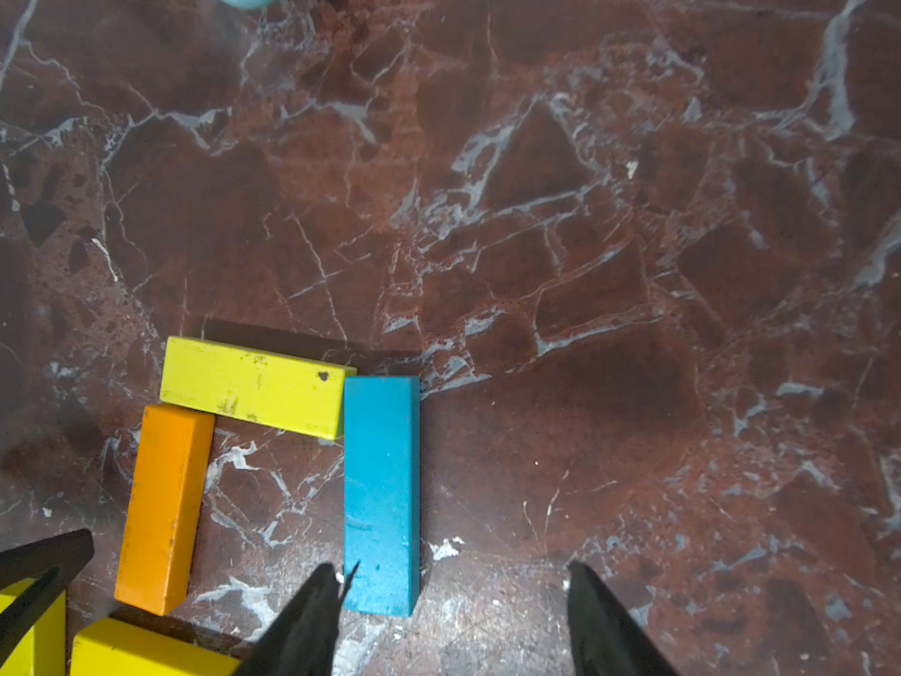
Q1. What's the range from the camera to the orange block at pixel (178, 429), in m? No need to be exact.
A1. The orange block at pixel (178, 429) sits about 0.19 m away.

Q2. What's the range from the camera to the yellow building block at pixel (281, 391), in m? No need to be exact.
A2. The yellow building block at pixel (281, 391) sits about 0.17 m away.

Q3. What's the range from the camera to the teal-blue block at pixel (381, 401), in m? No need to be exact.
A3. The teal-blue block at pixel (381, 401) sits about 0.17 m away.

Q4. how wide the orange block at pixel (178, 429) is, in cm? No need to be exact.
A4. 3 cm wide.

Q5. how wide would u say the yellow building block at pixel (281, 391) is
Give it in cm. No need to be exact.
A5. Approximately 3 cm.

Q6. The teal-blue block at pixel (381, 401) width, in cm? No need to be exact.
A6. 3 cm or so.

